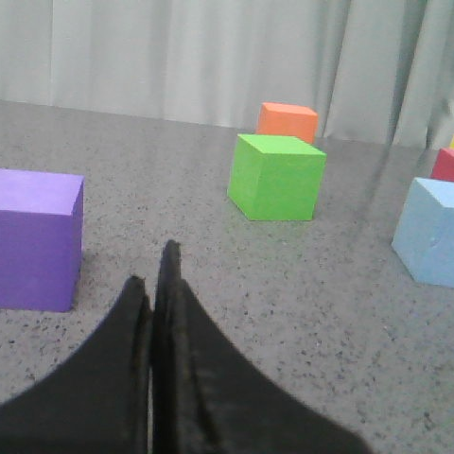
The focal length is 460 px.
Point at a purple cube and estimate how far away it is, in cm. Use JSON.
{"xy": [19, 218], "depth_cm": 23.9}
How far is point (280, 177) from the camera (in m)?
0.396
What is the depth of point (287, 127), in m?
0.584
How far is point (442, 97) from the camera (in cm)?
73.2
